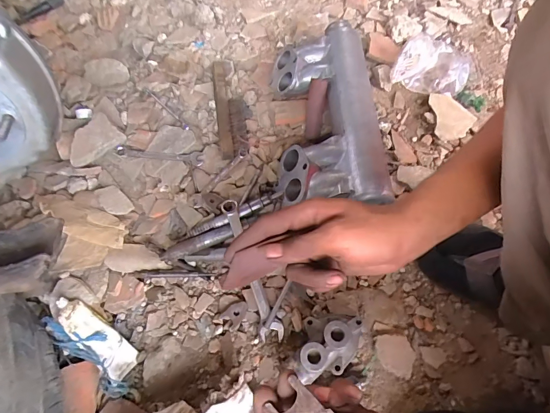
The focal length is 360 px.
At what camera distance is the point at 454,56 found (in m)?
0.698

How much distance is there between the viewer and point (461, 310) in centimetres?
49.9

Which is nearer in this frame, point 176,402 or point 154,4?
point 176,402

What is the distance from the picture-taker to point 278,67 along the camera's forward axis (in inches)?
26.11

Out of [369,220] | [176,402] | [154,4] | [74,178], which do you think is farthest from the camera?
[154,4]

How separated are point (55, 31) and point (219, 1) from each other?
1.222 ft

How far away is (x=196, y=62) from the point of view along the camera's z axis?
0.734 metres

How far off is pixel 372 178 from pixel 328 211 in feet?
0.789

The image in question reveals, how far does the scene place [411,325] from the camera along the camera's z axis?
48.7 cm

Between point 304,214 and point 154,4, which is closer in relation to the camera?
point 304,214

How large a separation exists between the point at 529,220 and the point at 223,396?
345 millimetres

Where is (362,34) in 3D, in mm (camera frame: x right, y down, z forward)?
(185, -364, 755)

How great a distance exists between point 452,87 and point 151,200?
1.917ft

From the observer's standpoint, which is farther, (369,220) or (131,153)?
(131,153)

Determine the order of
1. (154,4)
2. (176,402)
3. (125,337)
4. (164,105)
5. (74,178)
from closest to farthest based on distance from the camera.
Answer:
1. (176,402)
2. (125,337)
3. (74,178)
4. (164,105)
5. (154,4)

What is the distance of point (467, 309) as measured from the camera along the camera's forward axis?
1.635ft

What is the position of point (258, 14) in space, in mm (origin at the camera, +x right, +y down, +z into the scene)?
(-38, -432, 800)

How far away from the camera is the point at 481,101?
655 millimetres

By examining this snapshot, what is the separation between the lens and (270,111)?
65.3 cm

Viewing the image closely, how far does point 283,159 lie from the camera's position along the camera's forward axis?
1.915 ft

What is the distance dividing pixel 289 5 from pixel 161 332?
2.404 ft

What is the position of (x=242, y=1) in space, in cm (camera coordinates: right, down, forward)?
(-7.4, -46.8, 81.5)

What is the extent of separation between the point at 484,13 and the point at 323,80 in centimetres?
50.2
